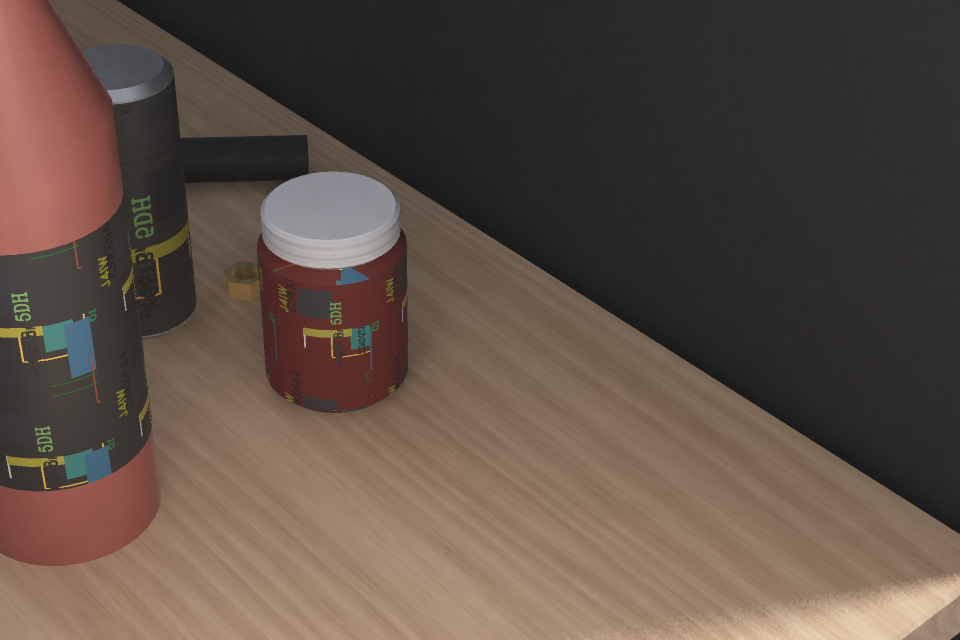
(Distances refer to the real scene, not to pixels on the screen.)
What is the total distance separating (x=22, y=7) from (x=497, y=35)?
1.048 feet

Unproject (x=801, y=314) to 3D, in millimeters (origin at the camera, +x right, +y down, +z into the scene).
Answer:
(143, -2, 752)

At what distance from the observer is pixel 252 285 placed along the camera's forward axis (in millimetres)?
834

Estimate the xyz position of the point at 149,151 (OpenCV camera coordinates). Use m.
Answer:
(-0.147, -0.075, 0.752)

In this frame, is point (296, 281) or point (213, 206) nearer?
point (296, 281)

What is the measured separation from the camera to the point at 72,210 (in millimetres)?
599

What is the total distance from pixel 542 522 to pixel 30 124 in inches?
10.62

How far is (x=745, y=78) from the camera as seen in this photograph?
0.724m

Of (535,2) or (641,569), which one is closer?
(641,569)

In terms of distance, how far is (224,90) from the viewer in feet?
3.343

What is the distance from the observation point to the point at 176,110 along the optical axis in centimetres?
76.3

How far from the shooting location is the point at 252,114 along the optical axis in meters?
0.995

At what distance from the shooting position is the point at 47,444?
64.7 cm

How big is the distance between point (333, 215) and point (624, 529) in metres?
0.182

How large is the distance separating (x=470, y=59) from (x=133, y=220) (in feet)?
0.667

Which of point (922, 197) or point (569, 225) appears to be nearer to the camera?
point (922, 197)

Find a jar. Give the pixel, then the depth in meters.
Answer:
(333, 291), 0.721 meters

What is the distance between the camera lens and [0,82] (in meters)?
0.571
